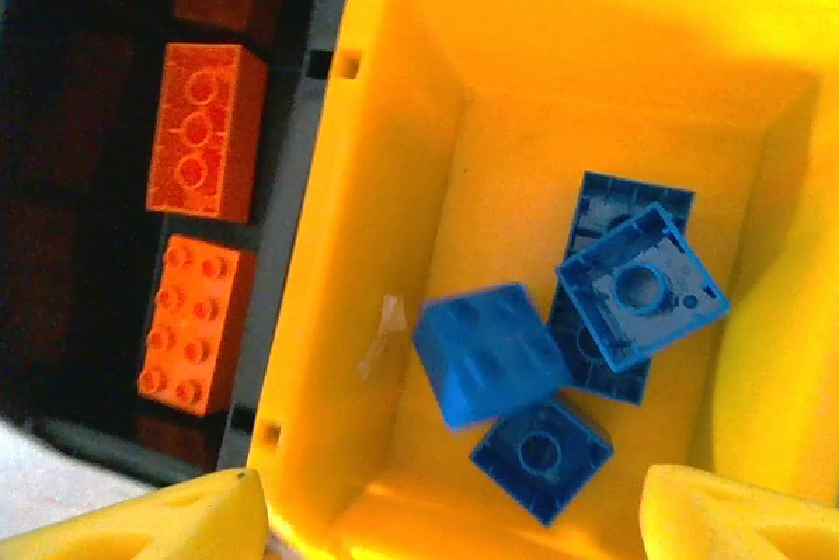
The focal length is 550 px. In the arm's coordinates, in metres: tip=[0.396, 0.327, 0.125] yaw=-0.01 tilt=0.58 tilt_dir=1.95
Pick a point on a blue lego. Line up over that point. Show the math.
Blue lego: pixel (491, 357)
Spot straight below the gripper: (513, 419)
Gap right in the picture ≈ -0.003 m
Gap up in the picture ≈ 0.020 m
Picture right, in the arm's axes = (cos(yaw), sin(yaw)) = (cos(-0.01), sin(-0.01)) = (1.000, -0.010)
Picture up, in the arm's axes = (-sin(yaw), cos(yaw)) = (0.010, 1.000)
Move = gap right × picture right + gap up × picture up = -0.003 × (1.000, -0.010) + 0.020 × (0.010, 1.000) = (-0.003, 0.020) m
Target = tip + move = (0.396, 0.327) + (-0.003, 0.020) = (0.393, 0.347) m
Length of the move = √((-0.003)² + 0.020²) = 0.02022 m
Lined up before moving (within 0.02 m)? 0.02022 ≥ 0.02, so no
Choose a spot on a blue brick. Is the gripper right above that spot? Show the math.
Blue brick: pixel (640, 289)
Spot straight below the gripper: (513, 419)
Gap right in the picture ≈ 0.037 m
Gap up in the picture ≈ 0.037 m
Picture right, in the arm's axes = (cos(yaw), sin(yaw)) = (cos(-0.01), sin(-0.01)) = (1.000, -0.010)
Picture up, in the arm's axes = (-sin(yaw), cos(yaw)) = (0.010, 1.000)
Move = gap right × picture right + gap up × picture up = 0.037 × (1.000, -0.010) + 0.037 × (0.010, 1.000) = (0.037, 0.037) m
Target = tip + move = (0.396, 0.327) + (0.037, 0.037) = (0.433, 0.364) m
Length of the move = √(0.037² + 0.037²) = 0.052 m
Lined up (within 0.02 m)? 0.052 ≥ 0.02, so no
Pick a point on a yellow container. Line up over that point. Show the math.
Yellow container: pixel (497, 75)
Spot straight below the gripper: (513, 419)
Gap right in the picture ≈ -0.002 m
Gap up in the picture ≈ 0.108 m
Picture right, in the arm's axes = (cos(yaw), sin(yaw)) = (cos(-0.01), sin(-0.01)) = (1.000, -0.010)
Picture up, in the arm's axes = (-sin(yaw), cos(yaw)) = (0.010, 1.000)
Move = gap right × picture right + gap up × picture up = -0.002 × (1.000, -0.010) + 0.108 × (0.010, 1.000) = (-0.001, 0.108) m
Target = tip + move = (0.396, 0.327) + (-0.001, 0.108) = (0.395, 0.435) m
Length of the move = √((-0.001)² + 0.108²) = 0.108 m
Lined up before moving (within 0.02 m)? 0.108 ≥ 0.02, so no
